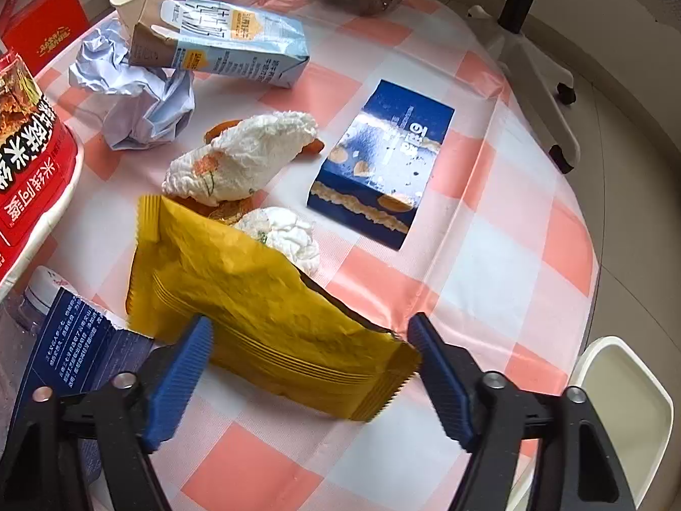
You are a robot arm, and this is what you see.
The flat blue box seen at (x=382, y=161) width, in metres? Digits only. 0.055
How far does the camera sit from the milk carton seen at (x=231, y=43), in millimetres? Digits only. 168
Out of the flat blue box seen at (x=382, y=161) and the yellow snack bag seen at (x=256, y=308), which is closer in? yellow snack bag
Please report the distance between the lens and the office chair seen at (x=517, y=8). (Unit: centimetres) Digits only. 38.2
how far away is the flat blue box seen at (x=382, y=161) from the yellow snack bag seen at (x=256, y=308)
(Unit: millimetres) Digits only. 107
